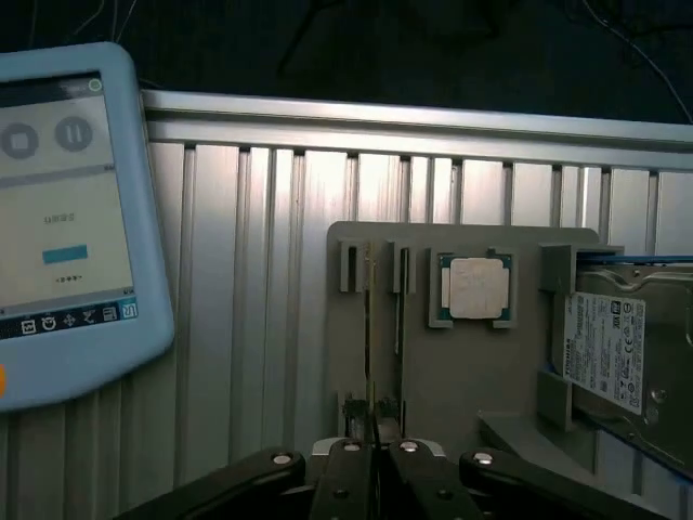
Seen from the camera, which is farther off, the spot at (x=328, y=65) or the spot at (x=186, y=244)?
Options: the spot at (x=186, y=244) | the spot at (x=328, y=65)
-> the spot at (x=328, y=65)
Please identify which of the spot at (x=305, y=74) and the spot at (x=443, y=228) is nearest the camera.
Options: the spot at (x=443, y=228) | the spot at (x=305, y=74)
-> the spot at (x=443, y=228)
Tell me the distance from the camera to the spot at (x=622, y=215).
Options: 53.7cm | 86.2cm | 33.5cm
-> 33.5cm
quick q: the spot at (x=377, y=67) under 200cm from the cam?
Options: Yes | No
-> Yes
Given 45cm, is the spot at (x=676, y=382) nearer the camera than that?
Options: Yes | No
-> Yes
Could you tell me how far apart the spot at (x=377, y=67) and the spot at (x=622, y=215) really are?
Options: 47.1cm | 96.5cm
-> 96.5cm
